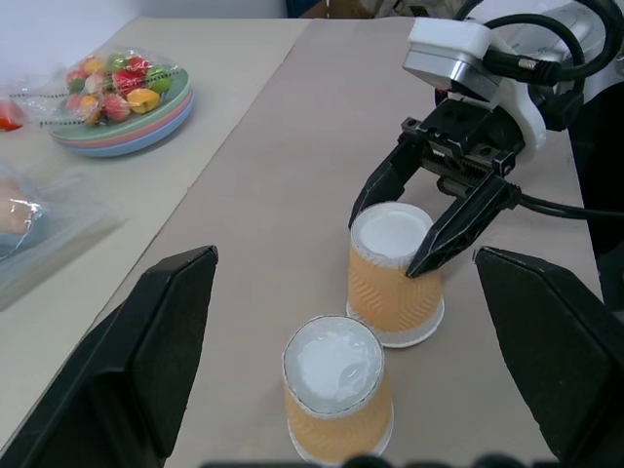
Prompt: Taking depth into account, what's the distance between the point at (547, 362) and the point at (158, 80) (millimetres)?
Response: 525 mm

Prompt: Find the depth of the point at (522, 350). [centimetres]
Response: 8.2 cm

